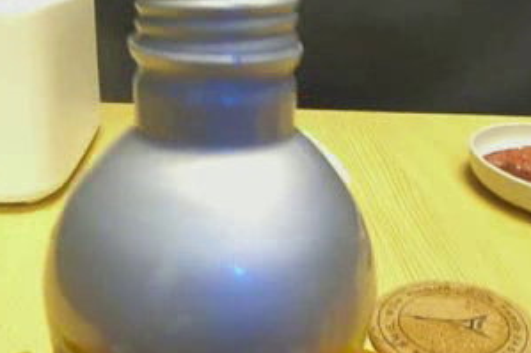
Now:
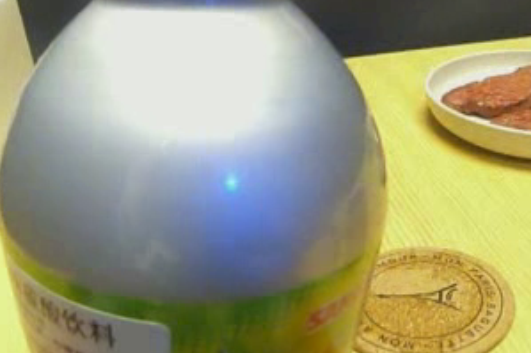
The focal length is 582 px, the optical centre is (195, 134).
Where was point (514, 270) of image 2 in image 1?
out of view
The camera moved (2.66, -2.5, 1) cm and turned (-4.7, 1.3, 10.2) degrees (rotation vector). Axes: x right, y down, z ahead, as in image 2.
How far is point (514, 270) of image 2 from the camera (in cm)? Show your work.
Same point in image 1: out of view, so can't triangulate
Depth ≈ 24.8 cm
